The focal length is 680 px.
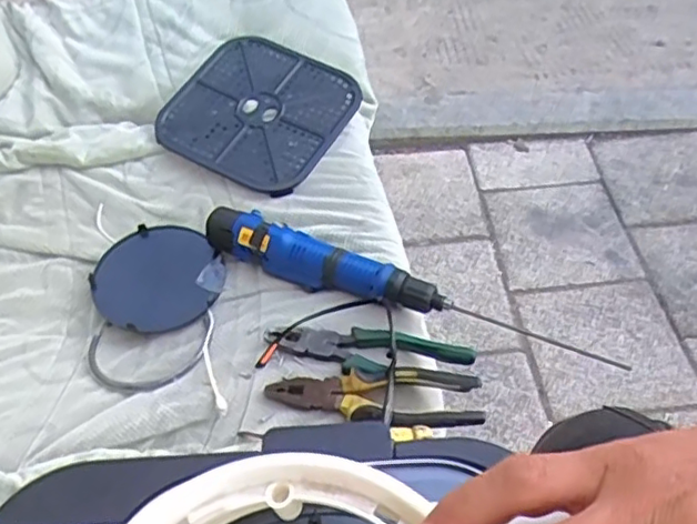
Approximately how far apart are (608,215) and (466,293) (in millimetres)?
316

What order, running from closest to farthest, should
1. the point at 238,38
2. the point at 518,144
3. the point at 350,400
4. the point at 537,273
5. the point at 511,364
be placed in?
the point at 350,400 → the point at 238,38 → the point at 511,364 → the point at 537,273 → the point at 518,144

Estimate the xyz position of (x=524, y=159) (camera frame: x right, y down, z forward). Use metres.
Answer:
(0.338, -0.197, 1.309)

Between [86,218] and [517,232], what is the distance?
740 mm

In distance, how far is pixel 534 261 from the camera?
118.5 centimetres

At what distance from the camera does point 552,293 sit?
1145 millimetres

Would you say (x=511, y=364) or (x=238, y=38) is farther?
(x=511, y=364)

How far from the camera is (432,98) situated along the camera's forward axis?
4.408 feet

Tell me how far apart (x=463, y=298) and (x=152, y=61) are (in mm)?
610

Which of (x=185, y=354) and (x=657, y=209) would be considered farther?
(x=657, y=209)

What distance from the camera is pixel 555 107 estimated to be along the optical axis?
4.333ft

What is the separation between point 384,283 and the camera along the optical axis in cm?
66.9

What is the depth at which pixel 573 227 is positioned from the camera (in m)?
1.219

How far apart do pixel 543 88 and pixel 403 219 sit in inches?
16.63

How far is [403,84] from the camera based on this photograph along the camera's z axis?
57.27 inches

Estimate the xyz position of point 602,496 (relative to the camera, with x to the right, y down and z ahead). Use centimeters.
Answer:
(8.2, 7.6, 22.2)

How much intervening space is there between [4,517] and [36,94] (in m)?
0.646

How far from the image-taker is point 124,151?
2.714 ft

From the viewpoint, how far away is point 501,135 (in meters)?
1.316

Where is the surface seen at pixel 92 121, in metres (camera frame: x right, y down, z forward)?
(-0.324, -0.178, 0.862)

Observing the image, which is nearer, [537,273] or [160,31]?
[160,31]

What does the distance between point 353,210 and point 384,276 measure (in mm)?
124

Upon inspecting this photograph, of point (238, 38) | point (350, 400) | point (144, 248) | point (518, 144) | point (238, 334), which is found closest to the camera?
point (350, 400)
